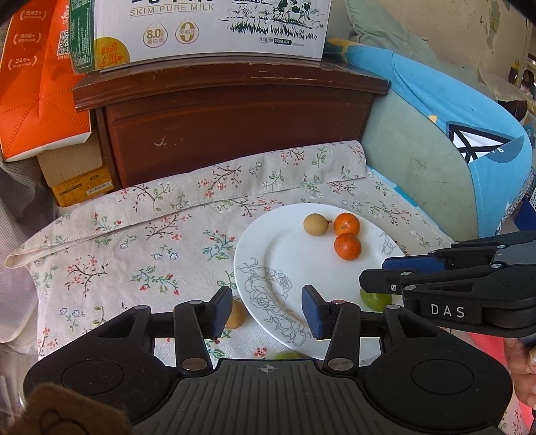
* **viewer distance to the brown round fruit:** 11 inches
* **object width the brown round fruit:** 1 inch
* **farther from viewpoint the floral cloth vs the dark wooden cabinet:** The dark wooden cabinet
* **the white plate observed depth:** 10 inches
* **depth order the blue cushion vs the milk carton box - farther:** The blue cushion
